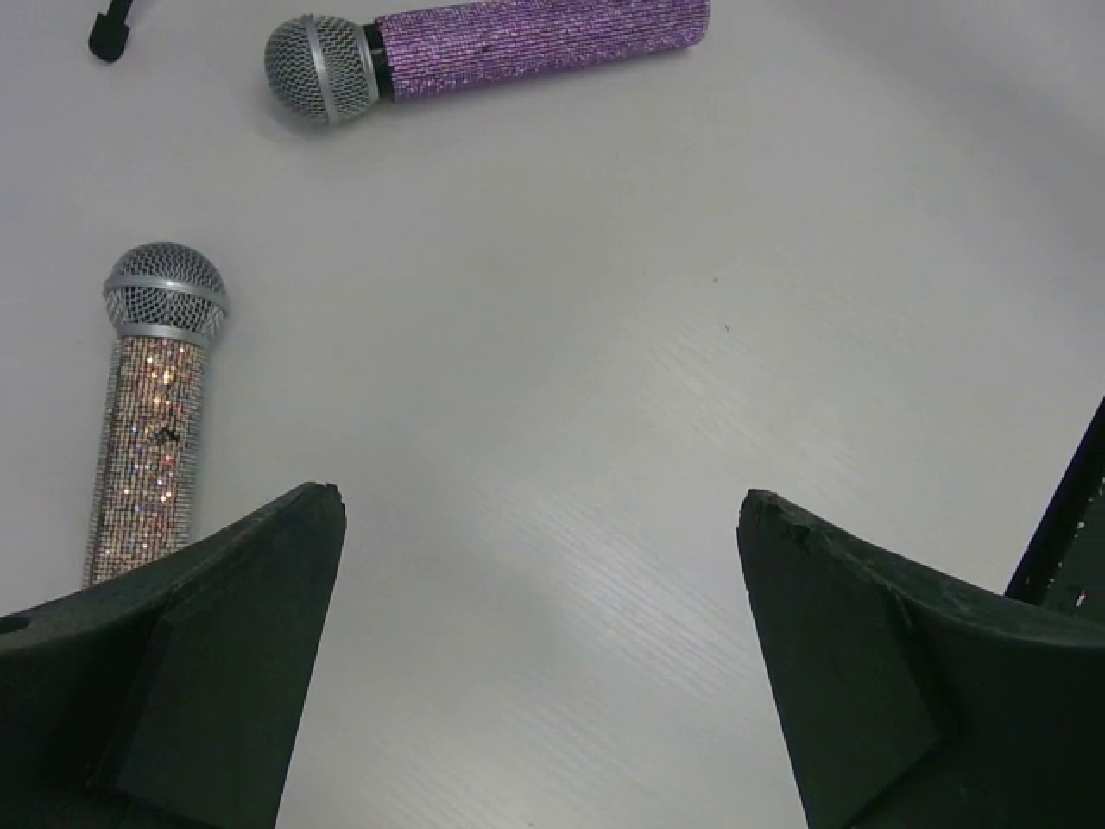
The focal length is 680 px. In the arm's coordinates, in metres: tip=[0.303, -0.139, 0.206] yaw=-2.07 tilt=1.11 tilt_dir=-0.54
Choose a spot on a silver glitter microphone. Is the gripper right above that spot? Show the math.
Silver glitter microphone: at (163, 292)
Spot straight below the gripper: (512, 542)
Error right in the image ≈ -0.154 m
Error up in the image ≈ 0.104 m
Image right, in the arm's axes = (cos(yaw), sin(yaw)) = (cos(-2.07), sin(-2.07)) = (-0.479, -0.878)
Image up, in the arm's axes = (-sin(yaw), cos(yaw)) = (0.878, -0.479)
Move = error right × image right + error up × image up = -0.154 × (-0.479, -0.878) + 0.104 × (0.878, -0.479) = (0.165, 0.085) m
New position = tip + move = (0.303, -0.139) + (0.165, 0.085) = (0.468, -0.054) m
Distance to move = √(0.165² + 0.085²) = 0.186 m
Lined up (within 0.02 m)? 0.186 ≥ 0.02, so no
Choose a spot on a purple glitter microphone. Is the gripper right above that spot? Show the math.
Purple glitter microphone: at (332, 68)
Spot straight below the gripper: (512, 542)
Error right in the image ≈ -0.091 m
Error up in the image ≈ 0.225 m
Image right, in the arm's axes = (cos(yaw), sin(yaw)) = (cos(-2.07), sin(-2.07)) = (-0.479, -0.878)
Image up, in the arm's axes = (-sin(yaw), cos(yaw)) = (0.878, -0.479)
Move = error right × image right + error up × image up = -0.091 × (-0.479, -0.878) + 0.225 × (0.878, -0.479) = (0.241, -0.028) m
New position = tip + move = (0.303, -0.139) + (0.241, -0.028) = (0.544, -0.167) m
Distance to move = √(0.241² + (-0.028)²) = 0.243 m
Lined up (within 0.02 m)? 0.243 ≥ 0.02, so no
